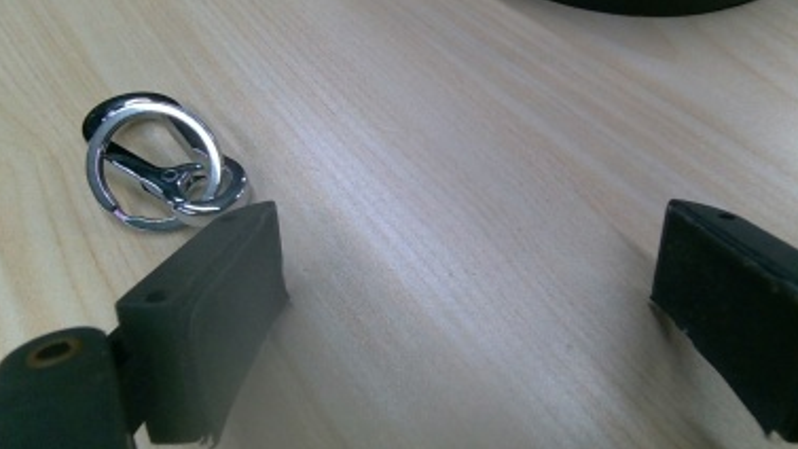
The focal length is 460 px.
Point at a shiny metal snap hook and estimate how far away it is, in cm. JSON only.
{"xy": [216, 172], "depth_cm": 11.0}
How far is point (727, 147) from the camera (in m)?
0.120
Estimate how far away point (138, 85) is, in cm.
13.0
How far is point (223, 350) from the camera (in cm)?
6.6
